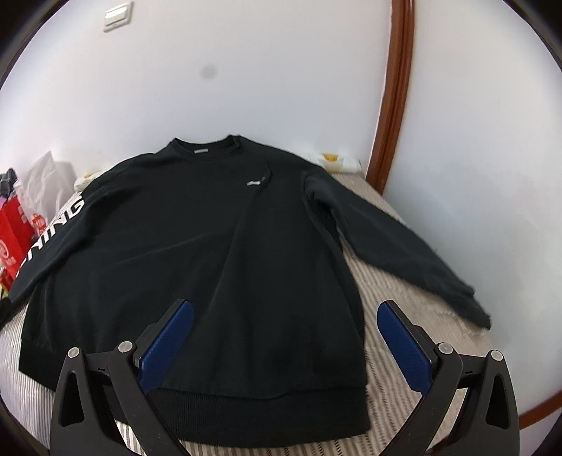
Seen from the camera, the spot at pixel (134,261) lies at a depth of 0.270 m.
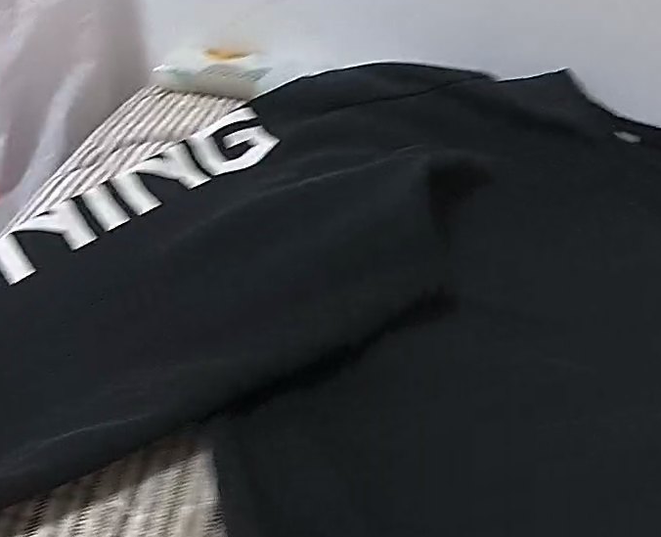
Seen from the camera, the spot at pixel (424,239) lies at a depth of 0.327 m.
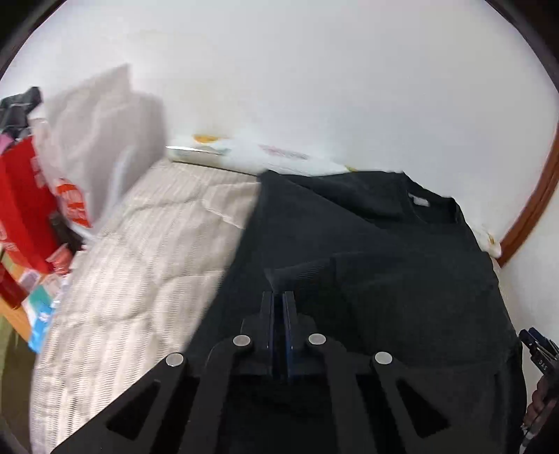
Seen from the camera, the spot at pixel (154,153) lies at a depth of 0.326 m.
